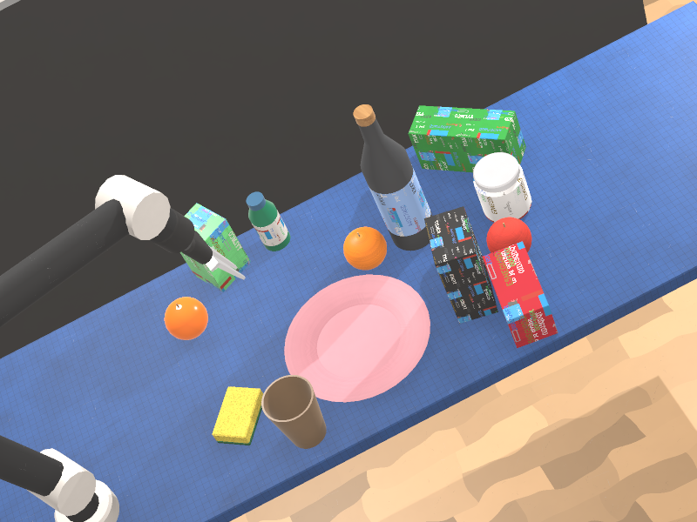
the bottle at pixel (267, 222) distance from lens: 2.44 metres
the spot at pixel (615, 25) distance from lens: 2.90 metres
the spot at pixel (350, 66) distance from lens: 2.72 metres
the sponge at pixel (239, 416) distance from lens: 2.28 metres
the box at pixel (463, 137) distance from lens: 2.40 metres
